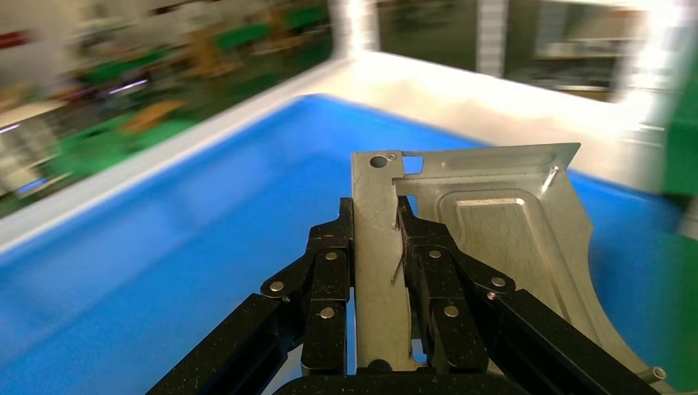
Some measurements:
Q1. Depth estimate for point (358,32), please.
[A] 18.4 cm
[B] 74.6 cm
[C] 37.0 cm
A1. B

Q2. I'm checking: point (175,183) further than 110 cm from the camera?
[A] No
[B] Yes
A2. A

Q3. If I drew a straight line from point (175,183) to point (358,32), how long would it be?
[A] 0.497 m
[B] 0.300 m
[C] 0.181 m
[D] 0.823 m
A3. A

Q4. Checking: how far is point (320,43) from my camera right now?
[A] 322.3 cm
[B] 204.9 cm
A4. A

